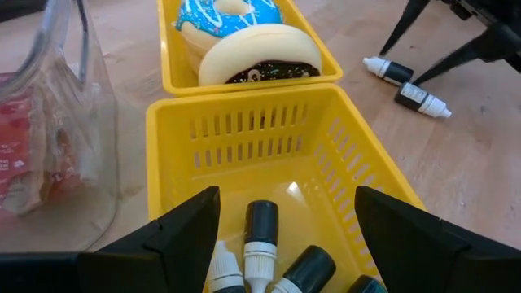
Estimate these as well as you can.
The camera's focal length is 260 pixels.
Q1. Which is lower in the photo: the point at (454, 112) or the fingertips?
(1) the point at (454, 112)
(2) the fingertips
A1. 2

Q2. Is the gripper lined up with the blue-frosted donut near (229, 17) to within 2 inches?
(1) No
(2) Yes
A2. 1

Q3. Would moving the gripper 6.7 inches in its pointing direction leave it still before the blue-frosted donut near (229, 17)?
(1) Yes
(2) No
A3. 2

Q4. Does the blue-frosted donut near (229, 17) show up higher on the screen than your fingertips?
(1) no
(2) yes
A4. 2

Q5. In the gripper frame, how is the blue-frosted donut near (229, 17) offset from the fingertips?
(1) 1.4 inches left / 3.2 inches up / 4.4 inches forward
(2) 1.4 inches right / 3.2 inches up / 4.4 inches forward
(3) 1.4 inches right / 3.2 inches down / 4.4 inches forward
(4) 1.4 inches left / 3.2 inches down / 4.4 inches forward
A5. 1

